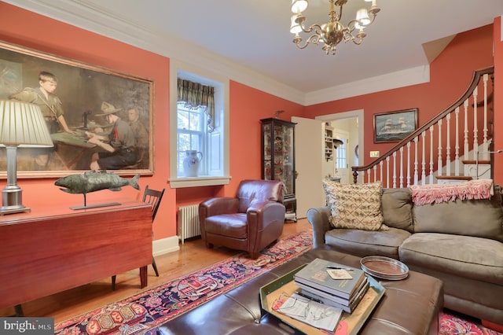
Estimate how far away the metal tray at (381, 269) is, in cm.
139.6
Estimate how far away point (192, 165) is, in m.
3.426
